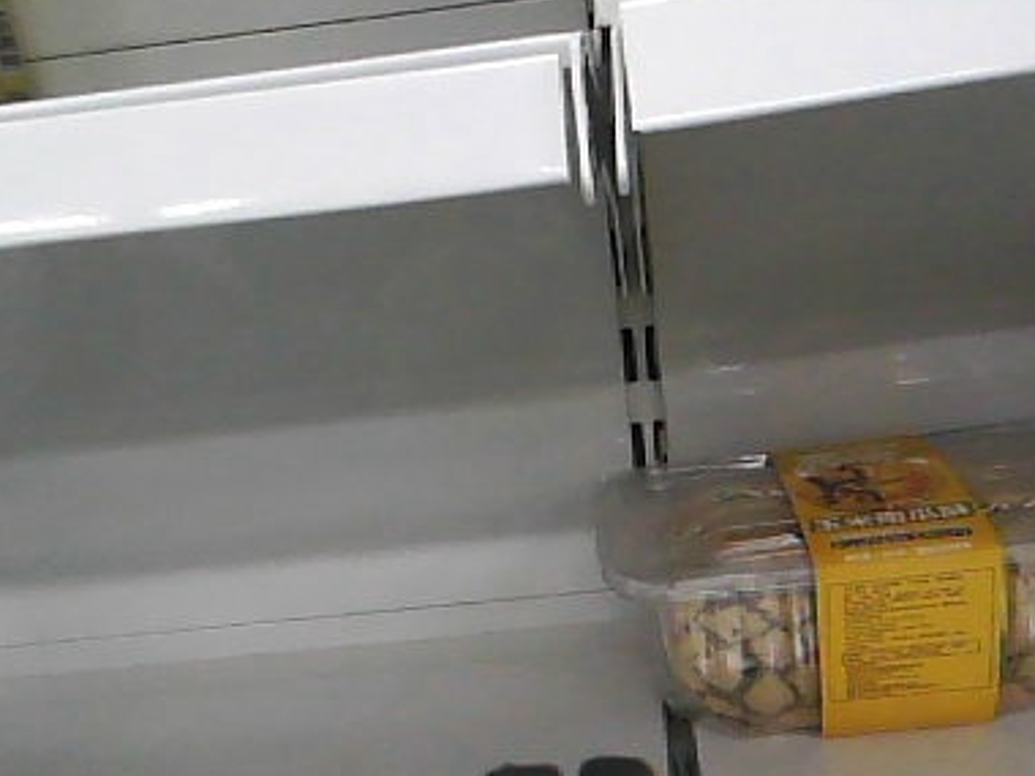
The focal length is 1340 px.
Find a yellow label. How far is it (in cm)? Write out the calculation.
Location: (905, 548)
Endpoints: (817, 597), (1004, 564)
Span in the image = sqrt((1004 - 817)^2 + (597 - 564)^2) = 190 px
Actual span: about 7.2 cm
Depth = focal length * actual span / span in the image = 1340 * 7.2 / 190 = 50.8 cm
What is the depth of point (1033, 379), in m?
0.658
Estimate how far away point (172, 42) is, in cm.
62.6
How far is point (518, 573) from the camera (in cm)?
70.9
